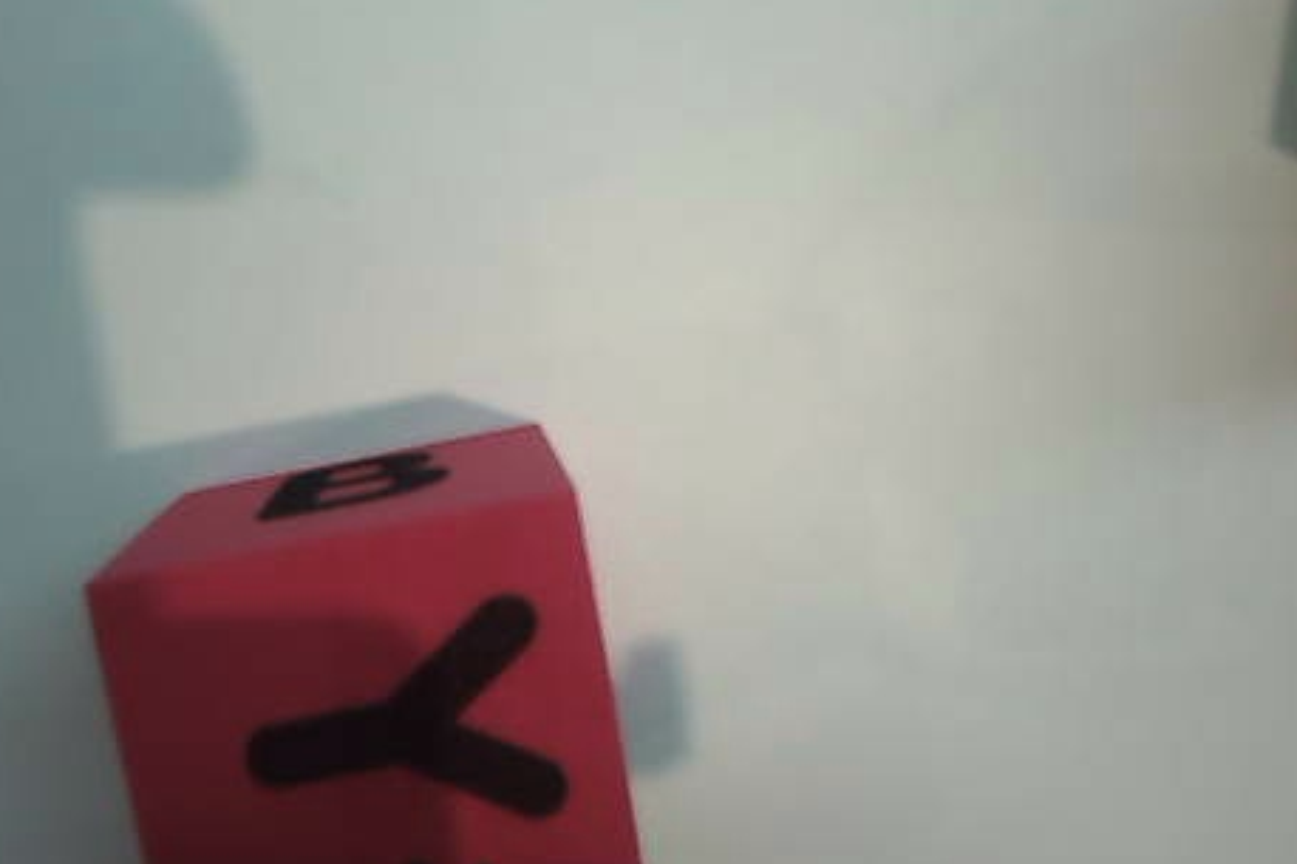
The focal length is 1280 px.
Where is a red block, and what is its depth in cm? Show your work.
Position in the image: (355, 664)
Opposite edges: (128, 783), (606, 679)
Apparent span = sqrt((606 - 128)^2 + (783 - 679)^2) = 489 px
Physical span: about 5.0 cm
Depth = focal length * physical span / apparent span = 1280 * 5.0 / 489 = 13.1 cm
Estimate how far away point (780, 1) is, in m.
0.18
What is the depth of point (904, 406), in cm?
18.8
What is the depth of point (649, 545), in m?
0.19
